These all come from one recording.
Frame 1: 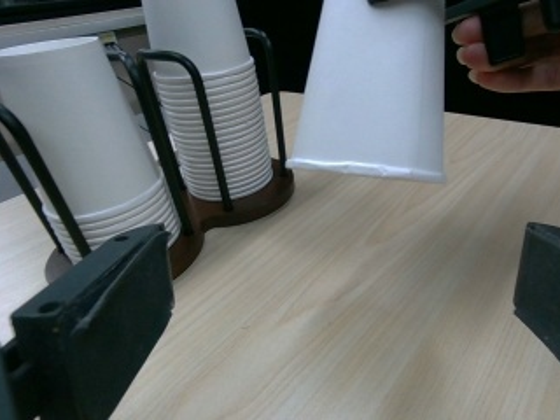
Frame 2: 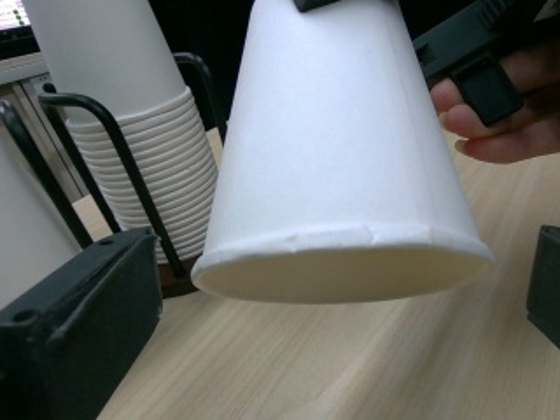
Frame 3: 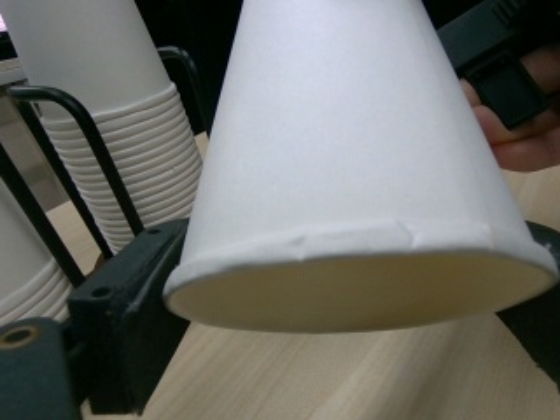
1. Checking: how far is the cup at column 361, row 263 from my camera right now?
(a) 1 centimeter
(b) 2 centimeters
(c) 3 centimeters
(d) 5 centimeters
(d) 5 centimeters
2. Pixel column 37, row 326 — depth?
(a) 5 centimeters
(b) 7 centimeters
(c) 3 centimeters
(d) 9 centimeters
(b) 7 centimeters
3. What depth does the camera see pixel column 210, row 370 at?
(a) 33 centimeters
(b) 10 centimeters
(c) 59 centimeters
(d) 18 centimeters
(d) 18 centimeters
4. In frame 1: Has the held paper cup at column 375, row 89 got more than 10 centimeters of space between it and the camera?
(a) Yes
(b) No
(a) Yes
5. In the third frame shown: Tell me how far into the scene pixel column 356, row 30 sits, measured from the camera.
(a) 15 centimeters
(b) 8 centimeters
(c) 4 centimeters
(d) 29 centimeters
(b) 8 centimeters
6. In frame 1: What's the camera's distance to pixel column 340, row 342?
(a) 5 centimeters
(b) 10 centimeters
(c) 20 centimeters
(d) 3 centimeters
(c) 20 centimeters
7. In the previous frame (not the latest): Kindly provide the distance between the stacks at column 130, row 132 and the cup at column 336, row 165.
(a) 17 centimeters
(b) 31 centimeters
(a) 17 centimeters
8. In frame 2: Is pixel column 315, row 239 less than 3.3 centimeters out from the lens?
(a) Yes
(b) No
(b) No
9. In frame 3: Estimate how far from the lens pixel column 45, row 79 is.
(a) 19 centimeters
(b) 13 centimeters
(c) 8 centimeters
(a) 19 centimeters
